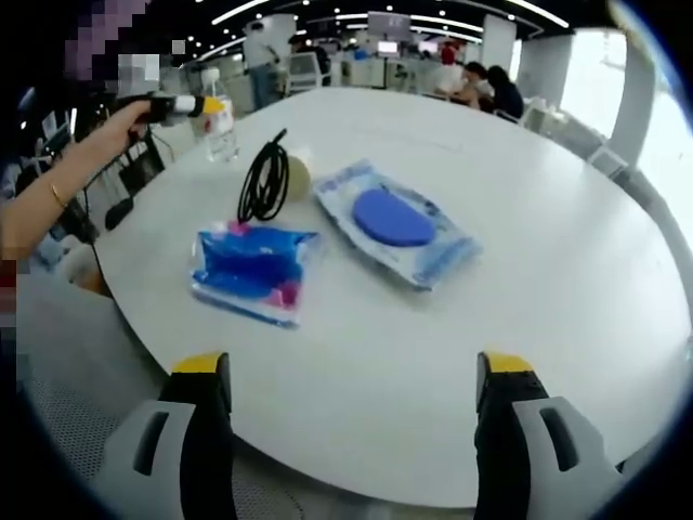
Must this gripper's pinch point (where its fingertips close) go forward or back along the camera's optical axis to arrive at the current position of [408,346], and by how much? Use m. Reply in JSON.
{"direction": "forward", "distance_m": 0.050}

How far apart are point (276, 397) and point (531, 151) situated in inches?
32.75

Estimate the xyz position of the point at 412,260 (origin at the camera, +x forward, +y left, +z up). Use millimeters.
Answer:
(222, -60, -5)

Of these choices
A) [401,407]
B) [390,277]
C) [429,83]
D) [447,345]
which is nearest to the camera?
[401,407]

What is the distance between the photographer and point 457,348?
6.78 inches

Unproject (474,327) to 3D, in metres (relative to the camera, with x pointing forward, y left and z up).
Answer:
(0.183, -0.114, -0.066)

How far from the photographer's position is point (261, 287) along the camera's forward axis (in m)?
0.206

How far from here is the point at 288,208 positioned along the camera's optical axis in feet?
0.965

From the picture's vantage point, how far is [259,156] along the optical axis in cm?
27.1

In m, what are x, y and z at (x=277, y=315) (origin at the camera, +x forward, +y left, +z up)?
(0.195, 0.066, -0.054)

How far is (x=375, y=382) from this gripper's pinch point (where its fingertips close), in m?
0.054

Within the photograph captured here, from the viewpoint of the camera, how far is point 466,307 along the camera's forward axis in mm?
197

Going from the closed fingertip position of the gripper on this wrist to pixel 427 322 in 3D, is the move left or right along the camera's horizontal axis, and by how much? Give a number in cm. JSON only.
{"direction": "right", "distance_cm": 5.6}

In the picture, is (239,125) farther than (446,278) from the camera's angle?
Yes

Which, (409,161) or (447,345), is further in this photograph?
(409,161)

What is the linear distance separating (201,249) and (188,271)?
47 millimetres

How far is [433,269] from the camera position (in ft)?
0.661

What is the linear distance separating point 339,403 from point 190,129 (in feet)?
7.338

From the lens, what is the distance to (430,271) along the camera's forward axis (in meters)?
0.201

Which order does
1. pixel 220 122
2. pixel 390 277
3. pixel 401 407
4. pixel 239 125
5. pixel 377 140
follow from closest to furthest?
pixel 401 407 < pixel 390 277 < pixel 220 122 < pixel 377 140 < pixel 239 125

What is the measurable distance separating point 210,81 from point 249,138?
0.270m

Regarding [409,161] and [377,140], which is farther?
[377,140]

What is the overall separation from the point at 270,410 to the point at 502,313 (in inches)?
9.03

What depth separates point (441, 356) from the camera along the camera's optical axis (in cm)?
16.9

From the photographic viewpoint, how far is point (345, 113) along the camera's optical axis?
589 mm

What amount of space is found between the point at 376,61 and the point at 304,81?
137.3 cm

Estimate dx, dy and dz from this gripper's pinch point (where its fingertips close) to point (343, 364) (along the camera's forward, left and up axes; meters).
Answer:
(0.041, 0.017, -0.031)
